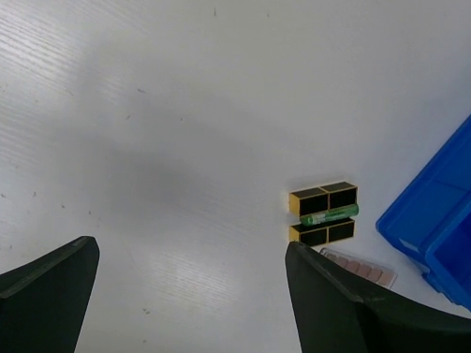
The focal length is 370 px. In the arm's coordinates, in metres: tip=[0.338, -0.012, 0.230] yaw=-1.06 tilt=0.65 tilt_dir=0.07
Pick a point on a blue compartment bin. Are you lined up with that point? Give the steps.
Blue compartment bin: at (444, 221)
Spot straight below the gripper: (127, 158)
Gap right in the image: about 0.327 m
Gap up in the image: about -0.072 m
Image right, in the arm's axes = (cos(yaw), sin(yaw)) = (cos(-1.06), sin(-1.06)) = (0.489, -0.872)
Image up, in the arm's axes = (-sin(yaw), cos(yaw)) = (0.872, 0.489)
Move = gap right * image right + gap up * image up = 0.327 * (0.489, -0.872) + (-0.072) * (0.872, 0.489) = (0.097, -0.320) m
Target = tip + move = (0.338, -0.012) + (0.097, -0.320) = (0.435, -0.332) m
Length of the move = sqrt(0.097^2 + (-0.320)^2) = 0.334 m
Lined up (within 0.02 m)? 0.334 >= 0.02, so no
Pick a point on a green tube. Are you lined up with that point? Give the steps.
Green tube: at (346, 212)
Spot straight below the gripper: (127, 158)
Gap right in the image: about 0.242 m
Gap up in the image: about -0.071 m
Image right, in the arm's axes = (cos(yaw), sin(yaw)) = (cos(-1.06), sin(-1.06)) = (0.489, -0.872)
Image up, in the arm's axes = (-sin(yaw), cos(yaw)) = (0.872, 0.489)
Move = gap right * image right + gap up * image up = 0.242 * (0.489, -0.872) + (-0.071) * (0.872, 0.489) = (0.056, -0.246) m
Target = tip + move = (0.338, -0.012) + (0.056, -0.246) = (0.394, -0.258) m
Length of the move = sqrt(0.056^2 + (-0.246)^2) = 0.252 m
Lined up (within 0.02 m)? 0.252 >= 0.02, so no
